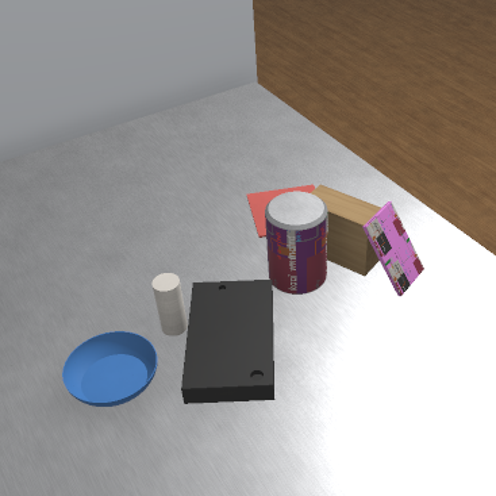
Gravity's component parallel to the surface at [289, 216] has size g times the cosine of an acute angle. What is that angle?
Around 89°.
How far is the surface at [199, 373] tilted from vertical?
Around 90°.
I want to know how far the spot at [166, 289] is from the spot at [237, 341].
Around 96 mm.
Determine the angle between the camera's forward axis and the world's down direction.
Around 50°.
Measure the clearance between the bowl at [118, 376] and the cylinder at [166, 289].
Around 35 mm.
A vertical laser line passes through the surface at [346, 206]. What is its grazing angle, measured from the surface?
Around 90°.
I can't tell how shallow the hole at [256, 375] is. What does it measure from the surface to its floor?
Around 7 mm.
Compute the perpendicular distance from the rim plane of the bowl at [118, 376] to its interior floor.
Around 23 mm.
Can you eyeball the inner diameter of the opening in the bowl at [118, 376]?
Around 98 mm.
